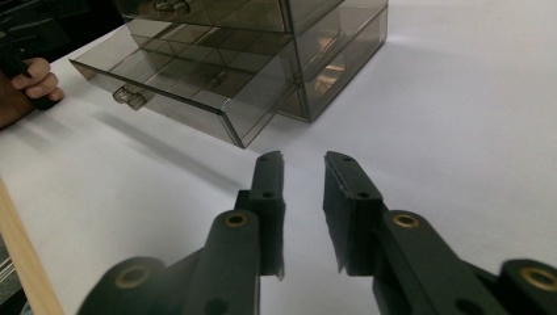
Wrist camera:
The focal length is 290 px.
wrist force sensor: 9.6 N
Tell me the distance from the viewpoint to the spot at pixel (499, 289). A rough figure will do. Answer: 57 mm
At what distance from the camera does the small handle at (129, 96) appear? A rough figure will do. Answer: 217 mm
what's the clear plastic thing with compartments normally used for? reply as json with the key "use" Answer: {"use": "storing and organizing small items"}
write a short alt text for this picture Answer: an open robot gripper points toward a smoky see-through drawer unit on a white surface.
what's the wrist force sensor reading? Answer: the wrist force sensor reads 9.6 N.
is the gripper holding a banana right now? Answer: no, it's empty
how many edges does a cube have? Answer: a cube has 12 edges.
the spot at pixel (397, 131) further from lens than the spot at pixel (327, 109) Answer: no
